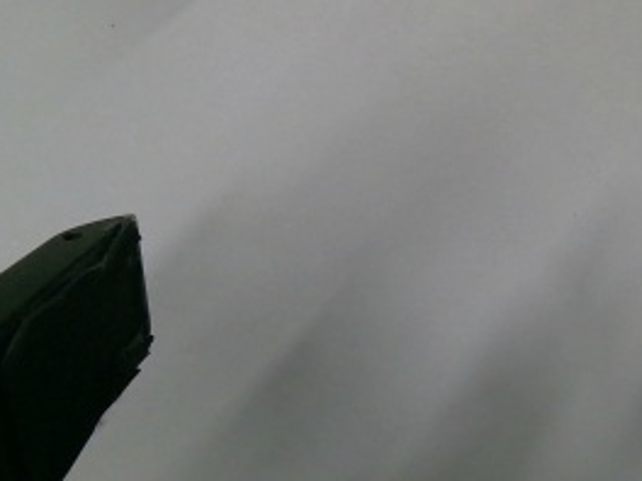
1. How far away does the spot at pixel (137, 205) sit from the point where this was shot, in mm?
approximately 147 mm
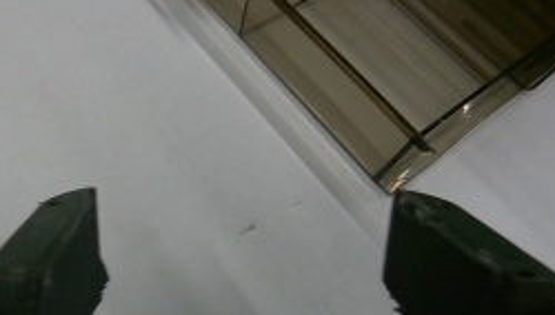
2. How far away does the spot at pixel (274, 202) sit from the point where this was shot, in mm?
approximately 155 mm
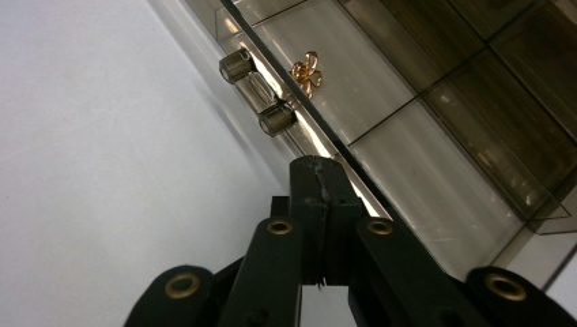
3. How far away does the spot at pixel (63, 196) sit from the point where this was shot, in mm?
approximately 99 mm
